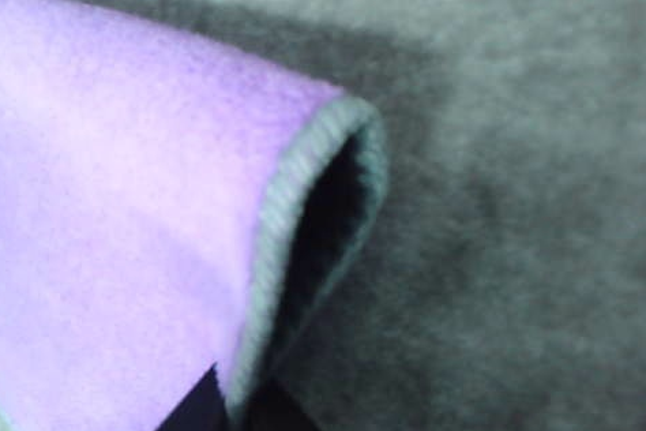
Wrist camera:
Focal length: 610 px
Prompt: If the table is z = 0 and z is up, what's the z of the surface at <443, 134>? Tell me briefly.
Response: Its height is 0 millimeters.

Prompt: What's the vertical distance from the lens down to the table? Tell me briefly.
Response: The camera is at 95 millimeters.

